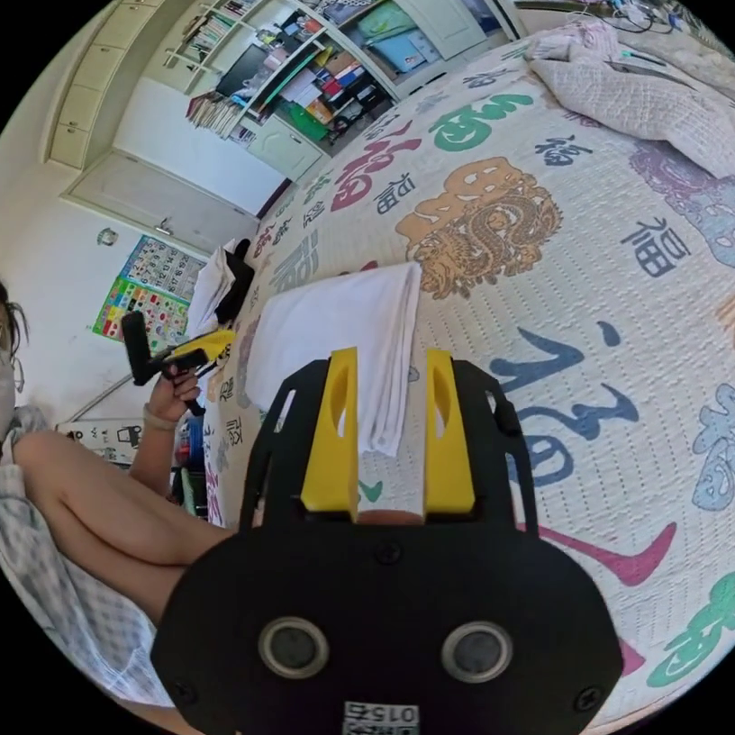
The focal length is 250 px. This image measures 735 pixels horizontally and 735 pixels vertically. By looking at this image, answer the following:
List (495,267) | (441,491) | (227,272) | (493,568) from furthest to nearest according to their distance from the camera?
(227,272) → (495,267) → (441,491) → (493,568)

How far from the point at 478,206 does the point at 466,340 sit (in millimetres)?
171

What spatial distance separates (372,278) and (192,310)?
83.6cm

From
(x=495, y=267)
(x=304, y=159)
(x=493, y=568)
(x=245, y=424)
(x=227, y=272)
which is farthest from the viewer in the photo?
(x=304, y=159)

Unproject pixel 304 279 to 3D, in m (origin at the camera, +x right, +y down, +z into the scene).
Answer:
(-0.122, -0.166, 0.458)

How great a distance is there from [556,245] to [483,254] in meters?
0.074

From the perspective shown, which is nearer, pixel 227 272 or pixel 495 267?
pixel 495 267

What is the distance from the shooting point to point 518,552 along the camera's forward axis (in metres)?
0.041

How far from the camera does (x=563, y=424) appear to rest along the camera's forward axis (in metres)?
0.148

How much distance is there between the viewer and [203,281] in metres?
0.762

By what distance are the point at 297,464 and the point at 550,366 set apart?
189mm

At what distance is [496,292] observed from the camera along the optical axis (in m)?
0.206

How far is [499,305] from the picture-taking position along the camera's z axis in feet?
0.663

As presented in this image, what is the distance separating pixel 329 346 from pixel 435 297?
0.145 meters

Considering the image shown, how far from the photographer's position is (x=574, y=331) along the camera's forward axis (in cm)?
15.4

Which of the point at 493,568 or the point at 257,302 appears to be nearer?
the point at 493,568

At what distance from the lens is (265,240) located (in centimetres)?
74.2

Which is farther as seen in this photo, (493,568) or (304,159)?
(304,159)

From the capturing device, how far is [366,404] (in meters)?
0.271

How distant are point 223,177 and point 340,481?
141.51 inches

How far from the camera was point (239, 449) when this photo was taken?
0.540 metres

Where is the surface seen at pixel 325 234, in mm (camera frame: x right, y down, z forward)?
(-88, -261, 458)

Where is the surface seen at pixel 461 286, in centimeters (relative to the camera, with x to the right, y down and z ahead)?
(9.3, -8.0, 23.2)
